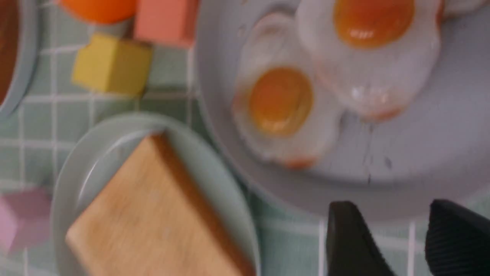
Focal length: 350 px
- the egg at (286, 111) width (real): 0.058 meters.
